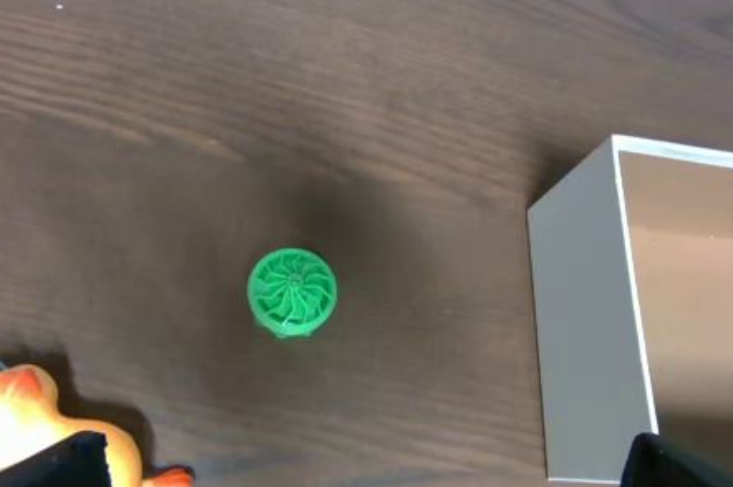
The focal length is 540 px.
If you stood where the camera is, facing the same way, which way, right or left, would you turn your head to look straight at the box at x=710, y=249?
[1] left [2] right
[2]
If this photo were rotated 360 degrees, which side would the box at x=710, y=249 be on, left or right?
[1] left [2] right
[2]
